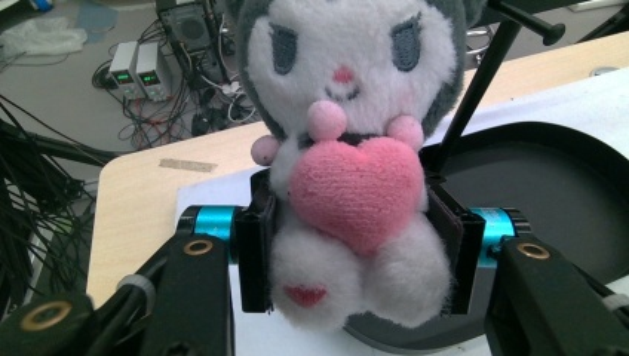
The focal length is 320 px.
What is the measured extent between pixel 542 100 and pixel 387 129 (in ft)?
1.260

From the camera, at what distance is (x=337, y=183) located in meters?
0.076

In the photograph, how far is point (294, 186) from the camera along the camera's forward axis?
8.0cm

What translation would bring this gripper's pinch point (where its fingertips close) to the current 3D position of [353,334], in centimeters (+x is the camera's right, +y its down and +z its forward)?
(1.7, 10.1, 10.5)

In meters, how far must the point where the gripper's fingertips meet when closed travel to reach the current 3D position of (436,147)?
0.209

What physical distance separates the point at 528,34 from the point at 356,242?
1.946 metres

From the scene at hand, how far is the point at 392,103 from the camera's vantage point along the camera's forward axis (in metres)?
0.086

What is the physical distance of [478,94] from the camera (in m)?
0.228

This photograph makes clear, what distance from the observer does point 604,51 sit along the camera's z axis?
453 mm

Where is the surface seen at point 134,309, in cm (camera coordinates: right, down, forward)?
(-3.4, 2.5, 6.1)

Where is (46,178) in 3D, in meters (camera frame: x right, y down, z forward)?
(-0.761, 0.007, 0.909)

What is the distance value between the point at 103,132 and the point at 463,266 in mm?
1512

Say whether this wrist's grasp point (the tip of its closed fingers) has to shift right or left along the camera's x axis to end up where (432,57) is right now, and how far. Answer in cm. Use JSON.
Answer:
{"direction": "right", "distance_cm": 2.0}

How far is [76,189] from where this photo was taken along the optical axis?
100.9 centimetres

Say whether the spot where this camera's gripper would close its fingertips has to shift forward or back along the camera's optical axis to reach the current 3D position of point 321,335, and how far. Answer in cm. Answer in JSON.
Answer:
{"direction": "forward", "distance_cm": 12.2}

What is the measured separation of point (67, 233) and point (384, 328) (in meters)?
1.020

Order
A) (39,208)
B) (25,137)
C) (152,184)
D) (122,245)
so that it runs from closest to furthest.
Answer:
(122,245)
(152,184)
(25,137)
(39,208)

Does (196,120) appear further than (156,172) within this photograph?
Yes

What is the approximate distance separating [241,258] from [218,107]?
51.57 inches

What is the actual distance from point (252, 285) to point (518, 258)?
5.9 cm

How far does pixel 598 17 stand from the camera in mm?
1611

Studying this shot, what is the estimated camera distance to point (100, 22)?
1.771m

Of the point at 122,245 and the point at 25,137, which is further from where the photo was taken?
the point at 25,137

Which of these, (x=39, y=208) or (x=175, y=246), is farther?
(x=39, y=208)

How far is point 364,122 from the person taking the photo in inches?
3.41

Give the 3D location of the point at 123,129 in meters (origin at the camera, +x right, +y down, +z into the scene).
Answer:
(-0.761, -0.188, 1.283)

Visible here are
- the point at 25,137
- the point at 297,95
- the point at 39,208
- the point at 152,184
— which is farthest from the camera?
the point at 39,208
